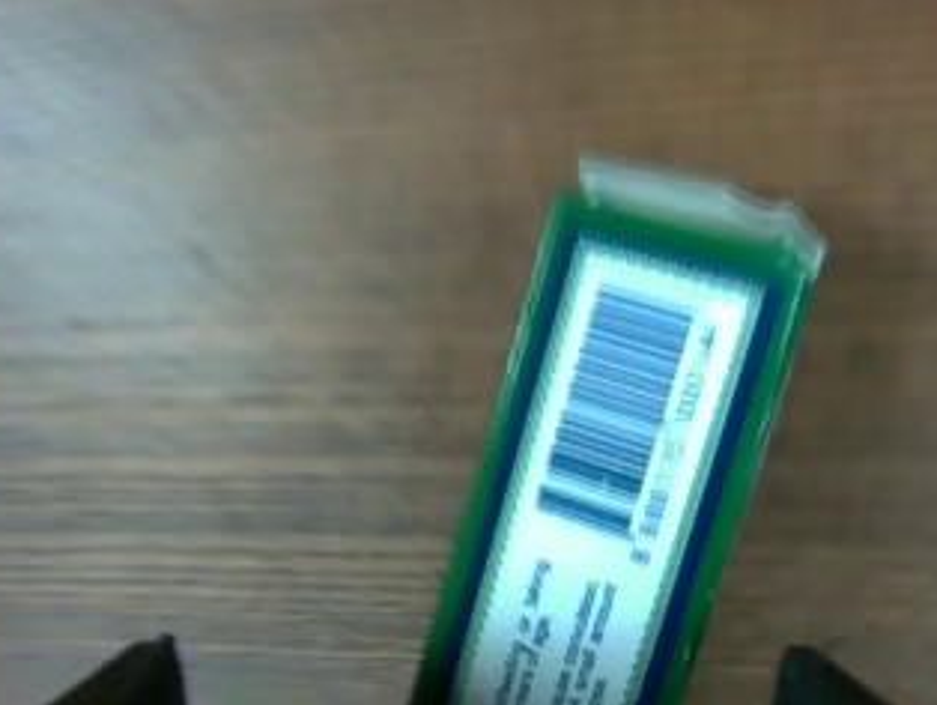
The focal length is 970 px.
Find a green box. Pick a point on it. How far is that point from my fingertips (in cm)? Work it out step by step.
Where the fingertips would meet: at (472, 691), depth ~ 9.5 cm
Green box: at (678, 264), depth ~ 9.1 cm
Forward = object depth - fingertip depth = 9.1 - 9.5 = -0.4 cm
Right of the fingertips ~ 1.9 cm
Down from the fingertips ~ -4.2 cm
Total distance = sqrt(forward**2 + right**2 + down**2) = sqrt((-0.4)**2 + 1.9**2 + (-4.2)**2) = 4.6 cm
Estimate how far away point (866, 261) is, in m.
0.119
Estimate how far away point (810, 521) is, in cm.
12.2
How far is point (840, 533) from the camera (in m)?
0.122
